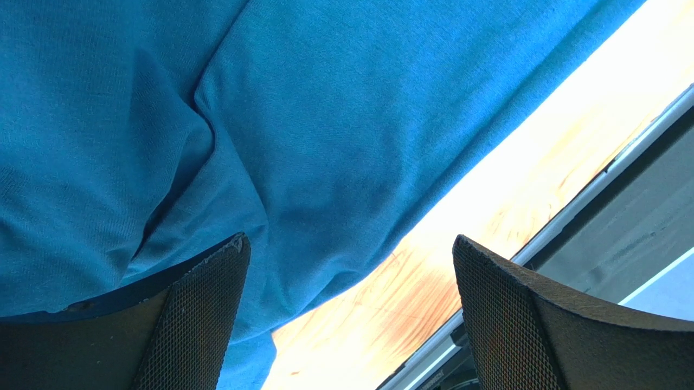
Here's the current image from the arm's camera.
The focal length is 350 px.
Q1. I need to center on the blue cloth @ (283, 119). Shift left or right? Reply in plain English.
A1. The answer is left.

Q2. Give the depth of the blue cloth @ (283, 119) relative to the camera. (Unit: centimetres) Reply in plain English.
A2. It's roughly 14.5 cm from the lens.

